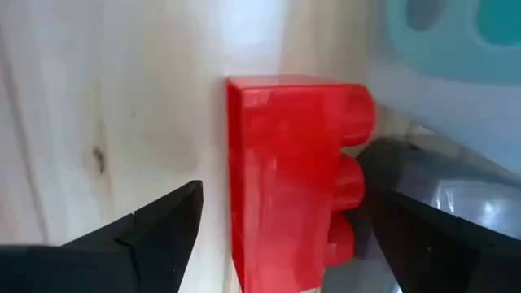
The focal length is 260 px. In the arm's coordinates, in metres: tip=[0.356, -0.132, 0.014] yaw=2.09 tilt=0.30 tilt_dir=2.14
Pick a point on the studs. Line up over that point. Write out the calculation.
Studs: pixel (353, 195)
Spot straight below the gripper: (286, 192)
Offset right in the picture ≈ 0.025 m
Offset up in the picture ≈ 0.000 m
Picture right, in the arm's axes = (cos(yaw), sin(yaw)) = (cos(2.09), sin(2.09)) = (-0.496, 0.868)
Picture up, in the arm's axes = (-sin(yaw), cos(yaw)) = (-0.868, -0.496)
Move = offset right · picture right + offset up · picture up = 0.025 · (-0.496, 0.868) + 0.000 · (-0.868, -0.496) = (-0.012, 0.022) m
Target = tip + move = (0.356, -0.132) + (-0.012, 0.022) = (0.344, -0.110) m
Distance to move = √((-0.012)² + 0.022²) = 0.025 m
Lined up to begin with (within 0.02 m)? 0.025 ≥ 0.02, so no
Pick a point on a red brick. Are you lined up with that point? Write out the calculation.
Red brick: pixel (284, 179)
Spot straight below the gripper: (286, 192)
Offset right in the picture ≈ -0.006 m
Offset up in the picture ≈ 0.013 m
Picture right, in the arm's axes = (cos(yaw), sin(yaw)) = (cos(2.09), sin(2.09)) = (-0.496, 0.868)
Picture up, in the arm's axes = (-sin(yaw), cos(yaw)) = (-0.868, -0.496)
Move = offset right · picture right + offset up · picture up = -0.006 · (-0.496, 0.868) + 0.013 · (-0.868, -0.496) = (-0.008, -0.012) m
Target = tip + move = (0.356, -0.132) + (-0.008, -0.012) = (0.348, -0.144) m
Distance to move = √((-0.008)² + (-0.012)²) = 0.014 m
Lined up (within 0.02 m)? 0.014 < 0.02, so yes
